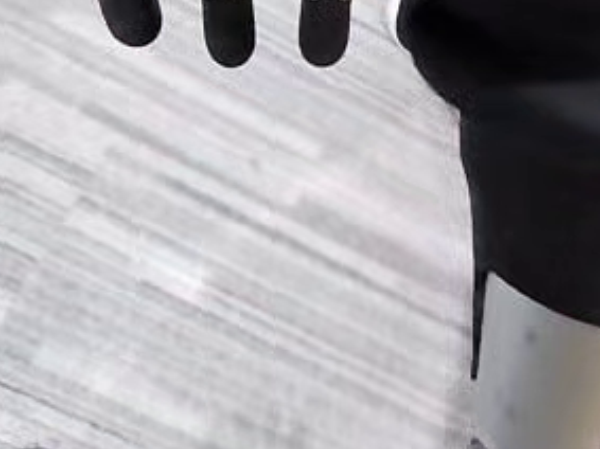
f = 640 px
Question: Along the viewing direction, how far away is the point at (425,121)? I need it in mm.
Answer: 792 mm

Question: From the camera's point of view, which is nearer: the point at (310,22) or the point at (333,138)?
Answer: The point at (310,22)

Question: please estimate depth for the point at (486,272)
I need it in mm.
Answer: 89 mm

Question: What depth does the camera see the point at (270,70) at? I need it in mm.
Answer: 756 mm

